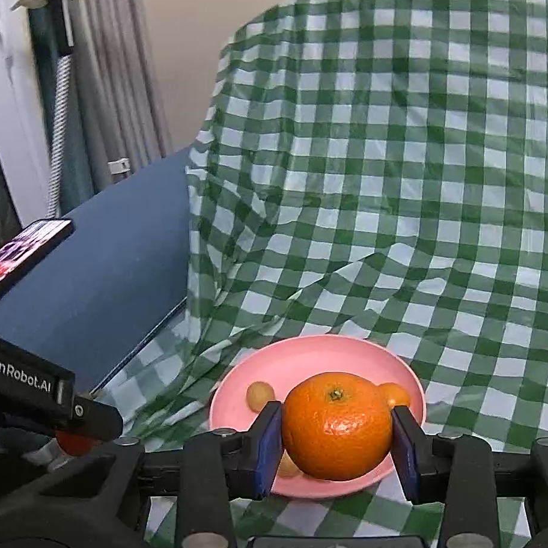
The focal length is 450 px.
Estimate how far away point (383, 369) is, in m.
0.455
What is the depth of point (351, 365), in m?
0.469
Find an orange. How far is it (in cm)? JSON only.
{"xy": [337, 428], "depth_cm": 12.2}
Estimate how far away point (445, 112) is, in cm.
62.7
